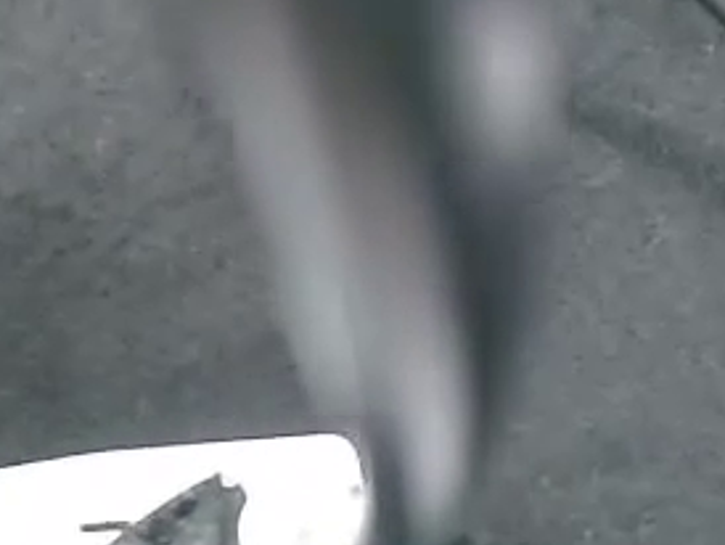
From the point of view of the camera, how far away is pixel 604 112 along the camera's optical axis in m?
0.177

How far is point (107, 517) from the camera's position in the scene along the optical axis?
14.6cm

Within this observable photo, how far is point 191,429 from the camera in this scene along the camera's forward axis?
0.163 m

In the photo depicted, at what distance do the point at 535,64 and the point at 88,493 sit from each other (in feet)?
0.288

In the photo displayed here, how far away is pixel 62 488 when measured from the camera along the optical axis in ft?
0.491

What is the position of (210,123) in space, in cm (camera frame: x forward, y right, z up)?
(17.3, -2.2, 2.1)

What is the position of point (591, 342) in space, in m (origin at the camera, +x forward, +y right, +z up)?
(0.169, 0.032, -0.010)

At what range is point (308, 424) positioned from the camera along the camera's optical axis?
16.4 centimetres

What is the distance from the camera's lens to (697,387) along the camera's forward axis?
0.554 feet

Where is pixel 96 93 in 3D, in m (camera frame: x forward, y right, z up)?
(0.173, -0.037, 0.025)

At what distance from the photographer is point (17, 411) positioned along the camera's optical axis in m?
0.162

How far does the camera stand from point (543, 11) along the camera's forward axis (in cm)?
18.0

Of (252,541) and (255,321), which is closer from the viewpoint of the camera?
(252,541)

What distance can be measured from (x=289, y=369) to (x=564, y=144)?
0.052 meters

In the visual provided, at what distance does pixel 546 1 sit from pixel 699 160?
3.3 cm

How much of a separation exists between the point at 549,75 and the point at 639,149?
1.7 centimetres

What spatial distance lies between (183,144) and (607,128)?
6.1 centimetres

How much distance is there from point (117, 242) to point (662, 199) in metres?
0.078

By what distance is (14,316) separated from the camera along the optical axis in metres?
0.165

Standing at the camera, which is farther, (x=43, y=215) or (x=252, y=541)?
(x=43, y=215)
